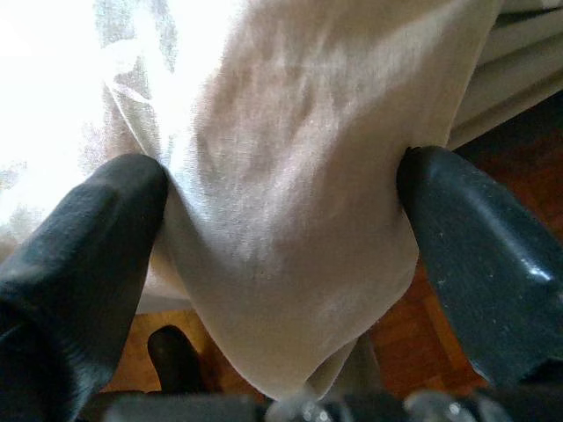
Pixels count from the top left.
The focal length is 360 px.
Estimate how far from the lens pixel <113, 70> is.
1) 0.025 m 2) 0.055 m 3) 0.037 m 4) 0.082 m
4)
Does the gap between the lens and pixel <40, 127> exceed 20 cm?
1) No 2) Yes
1)
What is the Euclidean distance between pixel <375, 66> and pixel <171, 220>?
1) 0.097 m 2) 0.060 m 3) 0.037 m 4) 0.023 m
2)
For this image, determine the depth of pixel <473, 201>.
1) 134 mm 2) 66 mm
2)
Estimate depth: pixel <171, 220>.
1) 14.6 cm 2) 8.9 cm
2)
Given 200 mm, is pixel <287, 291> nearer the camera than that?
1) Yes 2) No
1)
